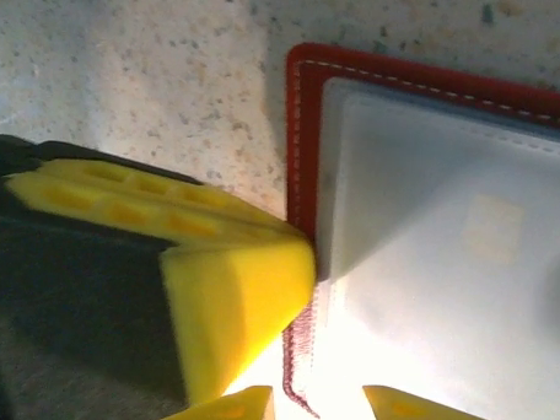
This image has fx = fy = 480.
Q: Please tell me the depth of the faint pale square at pixel (490,226) as seen from the camera.
A: Approx. 74 millimeters.
Q: Can you tell how far the pale pocket at pixel (493,287) is from the camera?
A: Approx. 77 millimeters.
Q: What's the length of the vector from point (48,122) to the pale pocket at pixel (493,287)?
A: Approx. 212 millimeters.
